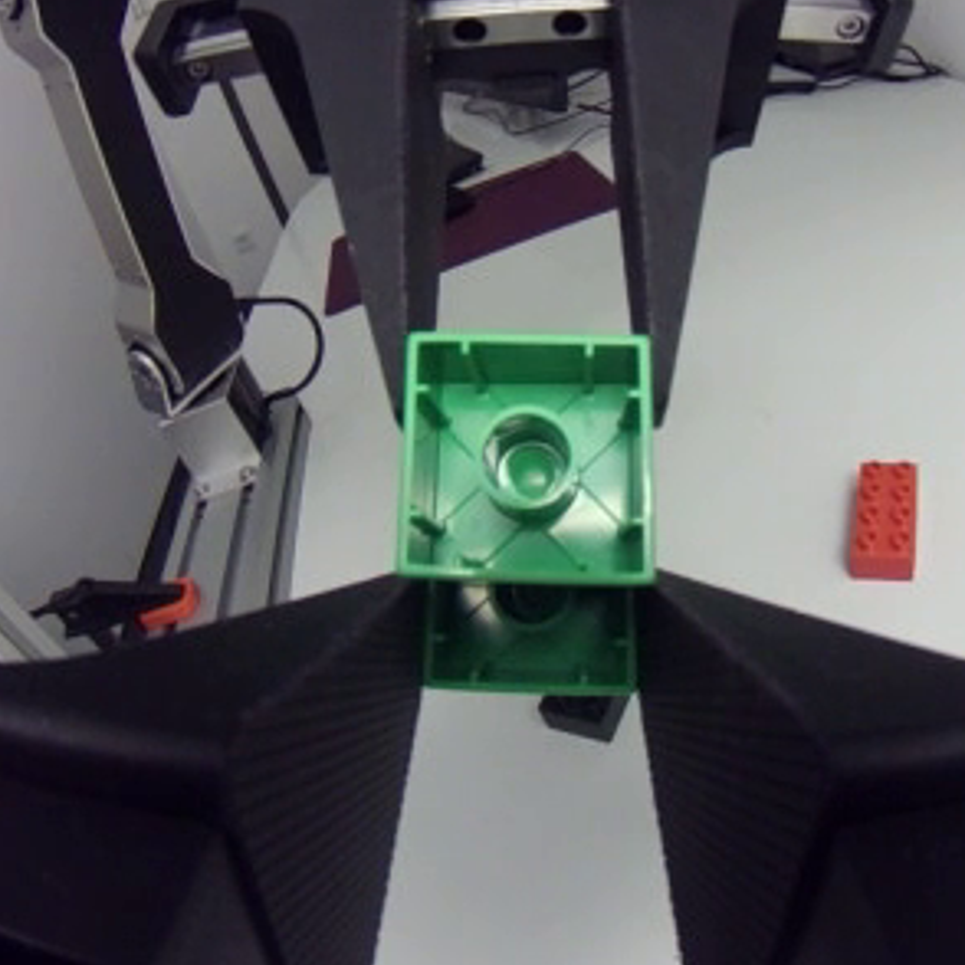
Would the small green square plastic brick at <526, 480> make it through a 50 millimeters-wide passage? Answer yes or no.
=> yes
